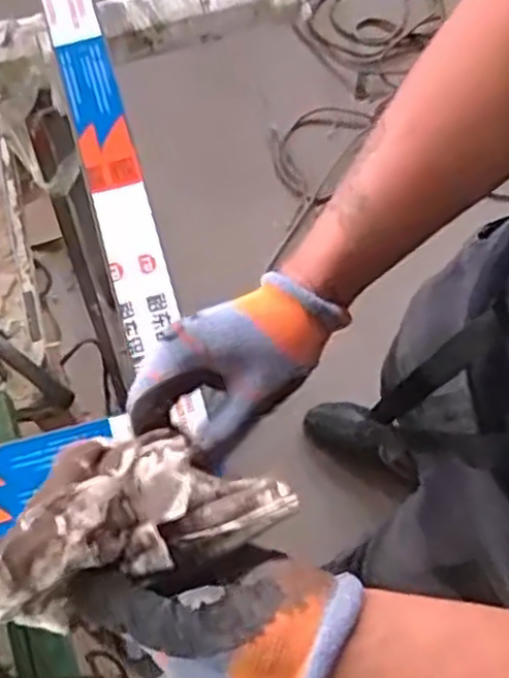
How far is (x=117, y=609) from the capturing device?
14.17 inches

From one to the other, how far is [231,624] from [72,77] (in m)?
0.501

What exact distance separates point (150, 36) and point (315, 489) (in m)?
0.885

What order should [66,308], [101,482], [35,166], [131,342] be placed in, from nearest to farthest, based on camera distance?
[101,482], [131,342], [35,166], [66,308]

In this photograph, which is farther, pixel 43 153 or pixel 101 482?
pixel 43 153

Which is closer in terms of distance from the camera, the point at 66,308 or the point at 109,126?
the point at 109,126

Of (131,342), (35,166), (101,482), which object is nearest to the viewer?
(101,482)

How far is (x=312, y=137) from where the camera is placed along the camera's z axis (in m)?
1.745

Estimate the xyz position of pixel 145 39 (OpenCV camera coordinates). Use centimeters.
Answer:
(-11.5, -31.0, 77.7)

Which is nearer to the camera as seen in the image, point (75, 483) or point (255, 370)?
point (75, 483)

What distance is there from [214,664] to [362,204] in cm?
26.8

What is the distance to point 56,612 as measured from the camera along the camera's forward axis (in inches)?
14.76

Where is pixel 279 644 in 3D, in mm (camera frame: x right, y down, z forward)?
(10, 135, 342)

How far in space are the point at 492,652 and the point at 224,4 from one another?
25.94 inches

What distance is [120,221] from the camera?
622 mm

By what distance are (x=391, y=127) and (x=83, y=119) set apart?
299 mm

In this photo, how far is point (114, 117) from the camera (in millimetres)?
649

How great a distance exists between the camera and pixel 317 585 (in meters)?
0.371

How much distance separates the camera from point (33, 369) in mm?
868

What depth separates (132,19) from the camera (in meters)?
0.770

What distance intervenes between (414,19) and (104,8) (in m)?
1.258

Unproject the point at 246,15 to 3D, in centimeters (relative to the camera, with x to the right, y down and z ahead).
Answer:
(-1.1, -33.5, 79.0)

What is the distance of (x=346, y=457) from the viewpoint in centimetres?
142.0
